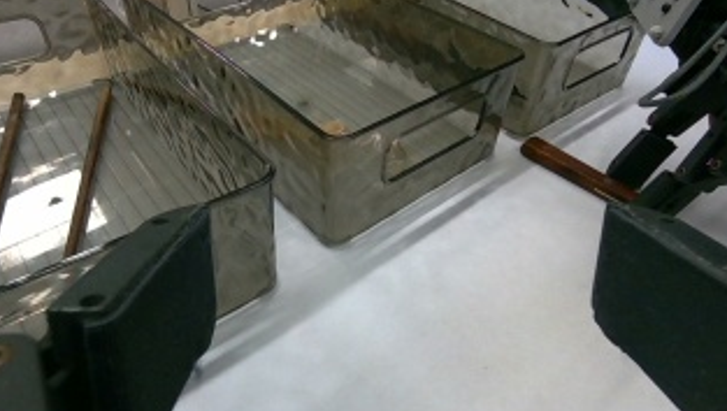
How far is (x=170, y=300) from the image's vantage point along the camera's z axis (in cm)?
8.0

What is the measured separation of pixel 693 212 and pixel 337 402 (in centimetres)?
26.1

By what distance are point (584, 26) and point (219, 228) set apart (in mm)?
387

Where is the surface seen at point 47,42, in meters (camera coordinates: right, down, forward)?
(-0.226, -0.117, 0.358)

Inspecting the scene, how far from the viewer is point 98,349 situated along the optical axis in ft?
0.208

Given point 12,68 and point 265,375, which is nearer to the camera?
point 265,375

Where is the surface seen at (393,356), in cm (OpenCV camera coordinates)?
(1.4, 7.1, 23.8)

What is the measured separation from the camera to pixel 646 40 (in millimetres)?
503

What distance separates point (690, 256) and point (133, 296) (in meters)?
0.079

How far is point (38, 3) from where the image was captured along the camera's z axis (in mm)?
340

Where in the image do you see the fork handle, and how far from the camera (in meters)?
(572, 168), 0.335 meters

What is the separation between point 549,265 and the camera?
0.284m

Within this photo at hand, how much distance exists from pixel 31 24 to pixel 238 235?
0.907 ft

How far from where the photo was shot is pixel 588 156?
362 millimetres

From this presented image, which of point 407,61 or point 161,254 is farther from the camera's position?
point 407,61

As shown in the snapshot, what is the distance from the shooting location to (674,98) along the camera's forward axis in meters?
0.289

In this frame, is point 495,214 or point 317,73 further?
point 317,73

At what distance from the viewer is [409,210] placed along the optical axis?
31.1cm
